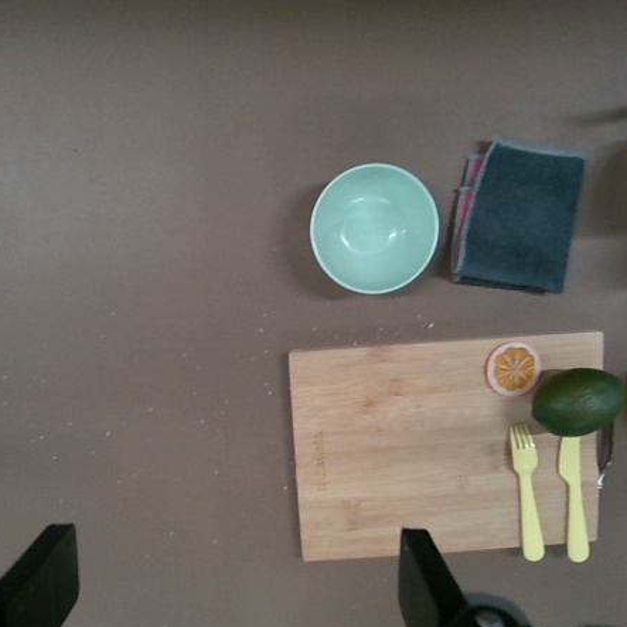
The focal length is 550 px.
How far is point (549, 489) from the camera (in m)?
0.59
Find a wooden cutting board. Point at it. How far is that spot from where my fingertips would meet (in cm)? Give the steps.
Where the fingertips would meet: at (243, 541), depth ≈ 16.4 cm
Wooden cutting board: at (399, 425), depth ≈ 57.9 cm
Ahead = object depth − fingertip depth = 57.9 − 16.4 = 41.5 cm
Right of the fingertips ≈ 13.8 cm
Down from the fingertips ≈ 2.8 cm
Straight-line distance = √(ahead² + right² + down²) = √(41.5² + 13.8² + 2.8²) = 43.8 cm
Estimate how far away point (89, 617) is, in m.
0.64
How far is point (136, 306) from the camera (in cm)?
57.6
